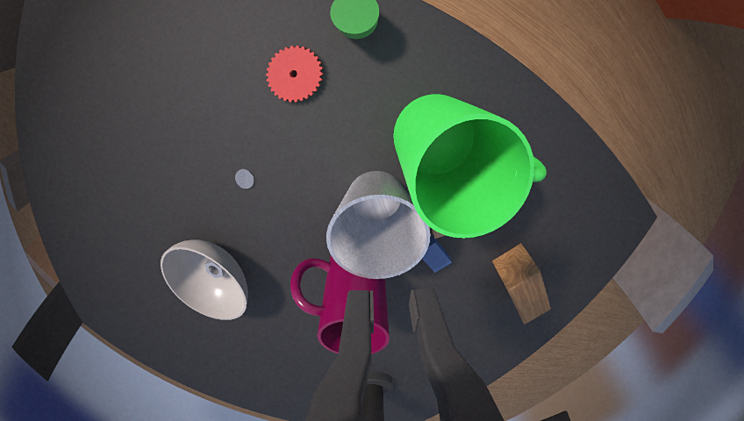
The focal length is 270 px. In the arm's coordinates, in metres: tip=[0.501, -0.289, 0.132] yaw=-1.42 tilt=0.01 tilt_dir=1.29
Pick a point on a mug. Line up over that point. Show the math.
Mug: pixel (463, 165)
Where the gripper would land: (377, 157)
Error right in the picture ≈ 0.083 m
Error up in the picture ≈ -0.002 m
Picture right, in the arm's axes = (cos(yaw), sin(yaw)) = (cos(-1.42), sin(-1.42)) = (0.150, -0.989)
Picture up, in the arm's axes = (-sin(yaw), cos(yaw)) = (0.989, 0.150)
Move = error right × picture right + error up × picture up = 0.083 × (0.150, -0.989) + (-0.002) × (0.989, 0.150) = (0.010, -0.082) m
Goal = tip + move = (0.501, -0.289) + (0.010, -0.082) = (0.511, -0.371) m
Distance to move = √(0.010² + (-0.082)²) = 0.083 m
Lined up to begin with (within 0.02 m)? 0.083 ≥ 0.02, so no
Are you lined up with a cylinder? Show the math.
Cylinder: pixel (354, 17)
Where the gripper would land: (377, 157)
Error right in the picture ≈ -0.020 m
Error up in the picture ≈ 0.123 m
Picture right, in the arm's axes = (cos(yaw), sin(yaw)) = (cos(-1.42), sin(-1.42)) = (0.150, -0.989)
Picture up, in the arm's axes = (-sin(yaw), cos(yaw)) = (0.989, 0.150)
Move = error right × picture right + error up × picture up = -0.020 × (0.150, -0.989) + 0.123 × (0.989, 0.150) = (0.119, 0.038) m
Goal = tip + move = (0.501, -0.289) + (0.119, 0.038) = (0.620, -0.251) m
Distance to move = √(0.119² + 0.038²) = 0.125 m
Lined up (within 0.02 m)? 0.125 ≥ 0.02, so no
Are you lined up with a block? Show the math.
Block: pixel (436, 255)
Where the gripper would land: (377, 157)
Error right in the picture ≈ 0.069 m
Error up in the picture ≈ -0.110 m
Picture right, in the arm's axes = (cos(yaw), sin(yaw)) = (cos(-1.42), sin(-1.42)) = (0.150, -0.989)
Picture up, in the arm's axes = (-sin(yaw), cos(yaw)) = (0.989, 0.150)
Move = error right × picture right + error up × picture up = 0.069 × (0.150, -0.989) + (-0.110) × (0.989, 0.150) = (-0.098, -0.085) m
Goal = tip + move = (0.501, -0.289) + (-0.098, -0.085) = (0.403, -0.374) m
Distance to move = √((-0.098)² + (-0.085)²) = 0.130 m
Lined up (within 0.02 m)? 0.130 ≥ 0.02, so no
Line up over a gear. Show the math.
Gear: pixel (304, 77)
Where the gripper would land: (377, 157)
Error right in the picture ≈ -0.065 m
Error up in the picture ≈ 0.077 m
Picture right, in the arm's axes = (cos(yaw), sin(yaw)) = (cos(-1.42), sin(-1.42)) = (0.150, -0.989)
Picture up, in the arm's axes = (-sin(yaw), cos(yaw)) = (0.989, 0.150)
Move = error right × picture right + error up × picture up = -0.065 × (0.150, -0.989) + 0.077 × (0.989, 0.150) = (0.066, 0.076) m
Goal = tip + move = (0.501, -0.289) + (0.066, 0.076) = (0.567, -0.213) m
Distance to move = √(0.066² + 0.076²) = 0.101 m
Lined up to begin with (within 0.02 m)? 0.101 ≥ 0.02, so no
